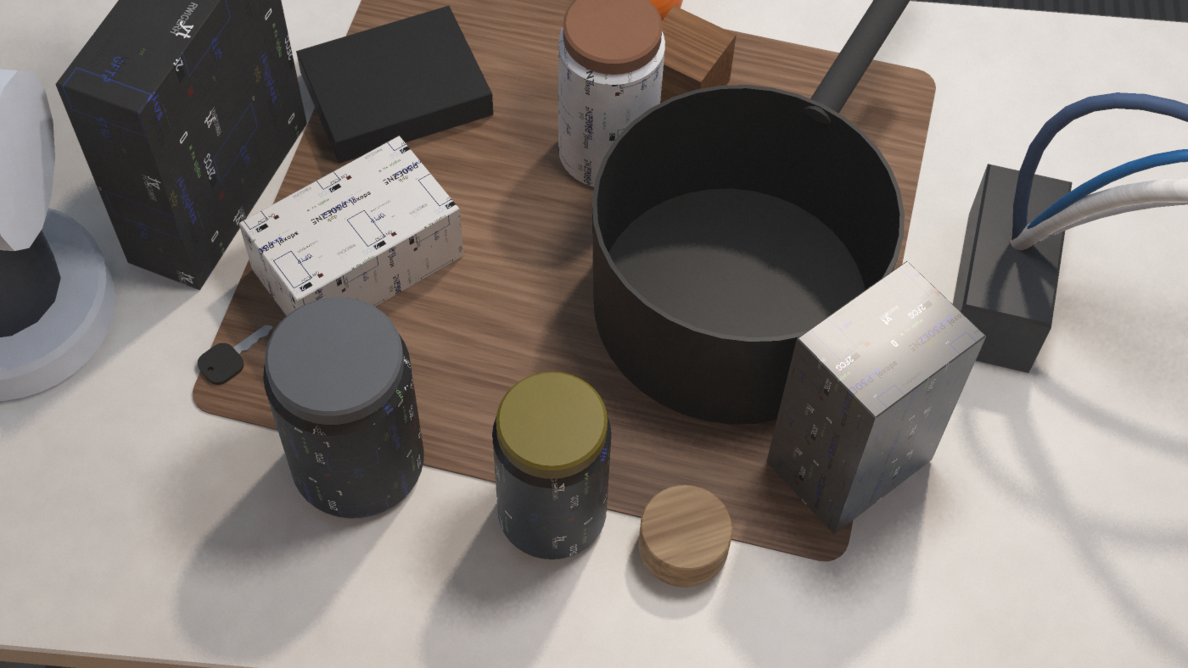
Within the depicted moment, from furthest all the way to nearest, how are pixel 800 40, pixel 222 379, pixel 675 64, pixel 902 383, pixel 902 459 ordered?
pixel 800 40 > pixel 675 64 > pixel 222 379 > pixel 902 459 > pixel 902 383

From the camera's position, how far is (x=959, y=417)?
1.122 metres

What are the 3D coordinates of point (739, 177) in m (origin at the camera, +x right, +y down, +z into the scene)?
(0.105, -0.113, 1.196)

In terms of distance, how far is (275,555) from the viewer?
3.483 feet

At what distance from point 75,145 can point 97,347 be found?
0.592 ft

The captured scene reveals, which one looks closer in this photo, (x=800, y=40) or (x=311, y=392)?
(x=311, y=392)

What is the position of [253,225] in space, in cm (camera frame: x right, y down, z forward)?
(-22.9, -7.3, 111.7)

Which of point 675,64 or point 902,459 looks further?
point 675,64

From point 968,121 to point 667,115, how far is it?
269 mm

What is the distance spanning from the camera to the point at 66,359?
1104 millimetres

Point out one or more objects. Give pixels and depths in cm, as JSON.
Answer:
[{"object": "jar", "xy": [344, 406], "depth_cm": 95.4}, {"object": "cylinder", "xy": [685, 536], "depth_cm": 104.0}]

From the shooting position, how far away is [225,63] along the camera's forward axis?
1.074m

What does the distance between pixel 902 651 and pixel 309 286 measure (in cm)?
44.7

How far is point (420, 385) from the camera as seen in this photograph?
1.125 m

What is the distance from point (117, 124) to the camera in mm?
1011

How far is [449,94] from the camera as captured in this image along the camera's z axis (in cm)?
121.8

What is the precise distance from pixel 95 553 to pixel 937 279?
60.0cm

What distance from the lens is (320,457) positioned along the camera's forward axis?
0.994 meters
